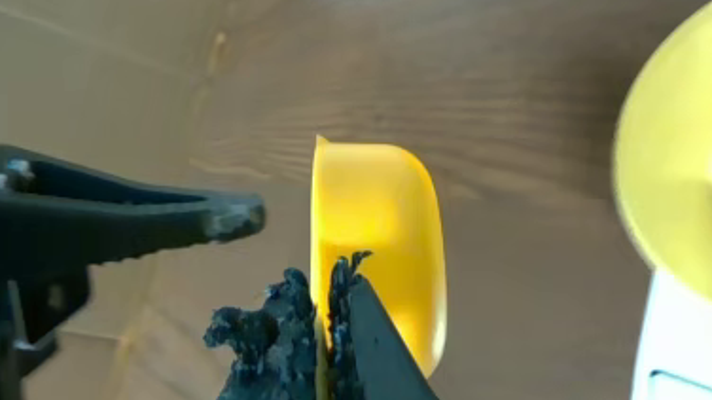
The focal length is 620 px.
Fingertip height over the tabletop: 24.0 cm
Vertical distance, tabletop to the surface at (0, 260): 28.0 cm
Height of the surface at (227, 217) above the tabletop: 23.6 cm
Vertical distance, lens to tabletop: 29.5 cm
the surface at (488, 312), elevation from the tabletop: 0.0 cm
